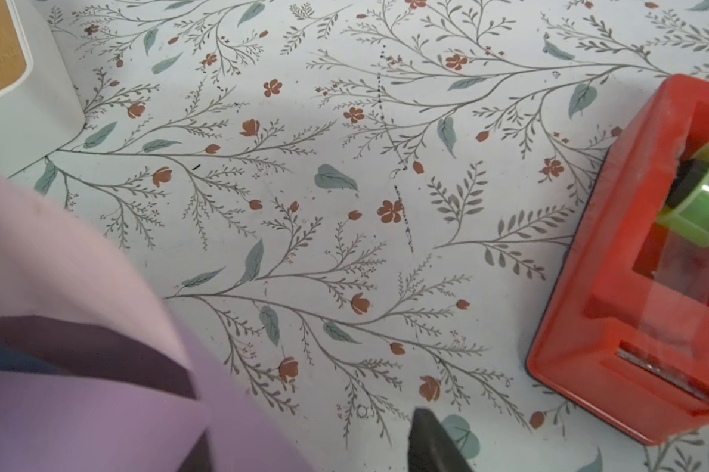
Input: What tool-frame translation puts the tip on the red tape dispenser at (689,206) in cm?
Output: Right by 15.4 cm, up by 1.1 cm, forward by 9.1 cm
